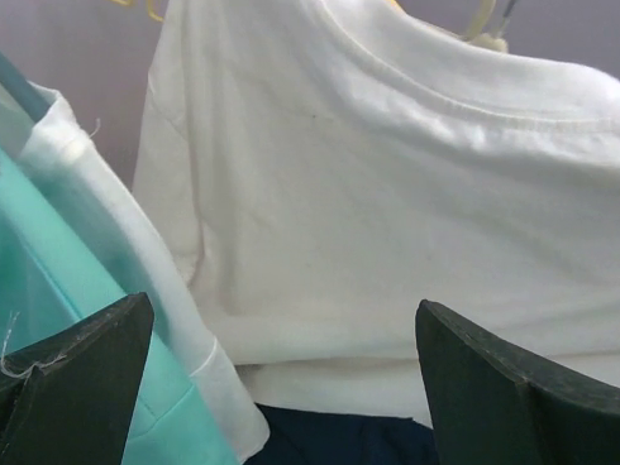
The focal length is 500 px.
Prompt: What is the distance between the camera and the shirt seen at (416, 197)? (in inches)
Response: 9.7 in

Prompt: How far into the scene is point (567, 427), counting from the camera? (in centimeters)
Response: 7.0 cm

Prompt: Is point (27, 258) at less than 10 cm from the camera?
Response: No

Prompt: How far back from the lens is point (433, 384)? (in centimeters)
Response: 13.0 cm

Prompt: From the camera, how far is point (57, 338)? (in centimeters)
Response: 10.2 cm

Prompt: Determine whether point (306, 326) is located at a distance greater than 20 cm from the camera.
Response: Yes

